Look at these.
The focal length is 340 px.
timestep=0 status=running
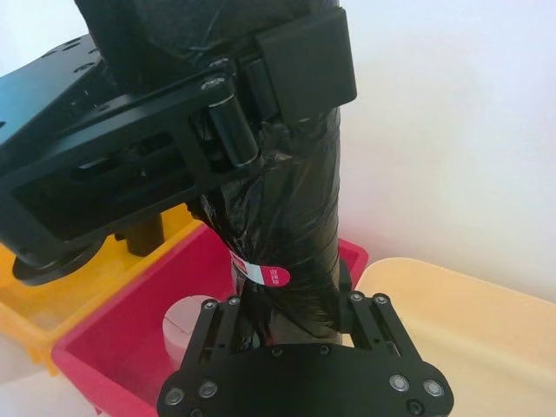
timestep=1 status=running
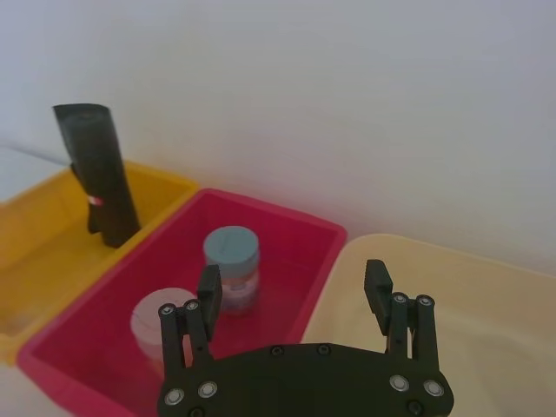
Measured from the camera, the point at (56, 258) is 0.399 m away.
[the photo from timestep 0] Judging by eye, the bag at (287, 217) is 0.103 m from the camera.
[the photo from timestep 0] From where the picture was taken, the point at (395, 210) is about 0.371 m away.
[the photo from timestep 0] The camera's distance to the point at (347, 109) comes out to 0.342 m.
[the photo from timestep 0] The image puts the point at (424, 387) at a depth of 0.100 m.
